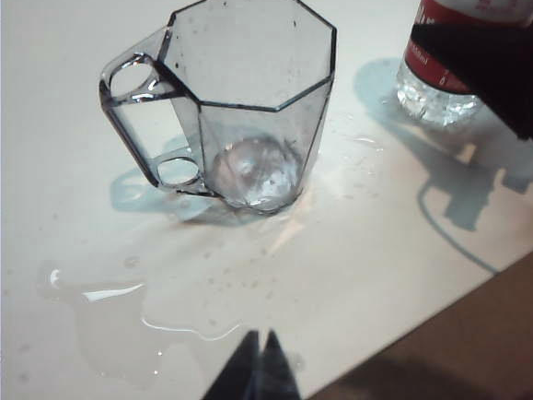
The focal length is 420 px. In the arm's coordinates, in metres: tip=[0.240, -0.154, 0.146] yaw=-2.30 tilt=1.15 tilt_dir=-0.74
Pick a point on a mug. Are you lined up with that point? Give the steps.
Mug: at (241, 106)
Spot straight below the gripper: below the picture
Error right in the picture ≈ -0.016 m
Error up in the picture ≈ 0.097 m
Picture right, in the arm's axes = (cos(yaw), sin(yaw)) = (cos(-2.30), sin(-2.30)) = (-0.666, -0.746)
Picture up, in the arm's axes = (-sin(yaw), cos(yaw)) = (0.746, -0.666)
Move = error right × picture right + error up × picture up = -0.016 × (-0.666, -0.746) + 0.097 × (0.746, -0.666) = (0.083, -0.053) m
New position = tip + move = (0.240, -0.154) + (0.083, -0.053) = (0.323, -0.207) m
Distance to move = √(0.083² + (-0.053)²) = 0.098 m
Lined up (within 0.02 m)? 0.098 ≥ 0.02, so no
